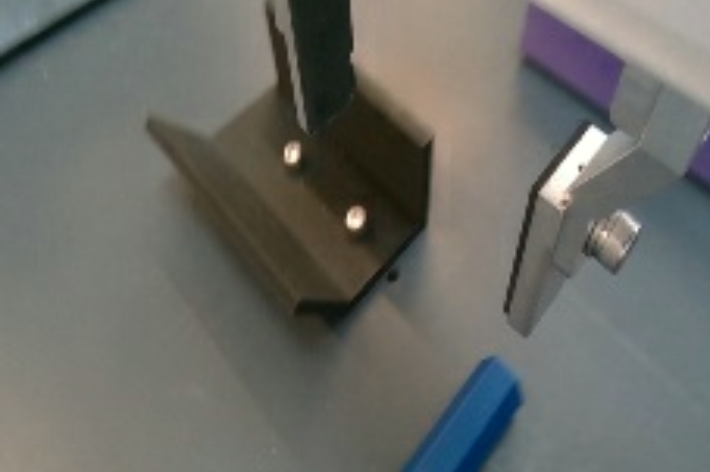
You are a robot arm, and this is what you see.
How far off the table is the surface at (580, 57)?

0.8 inches

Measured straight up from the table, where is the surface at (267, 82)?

0.0 inches

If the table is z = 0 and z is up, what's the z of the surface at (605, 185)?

5.3 inches

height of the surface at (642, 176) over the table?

5.5 inches

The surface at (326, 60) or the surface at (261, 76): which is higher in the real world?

the surface at (326, 60)

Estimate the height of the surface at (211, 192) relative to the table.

1.5 inches

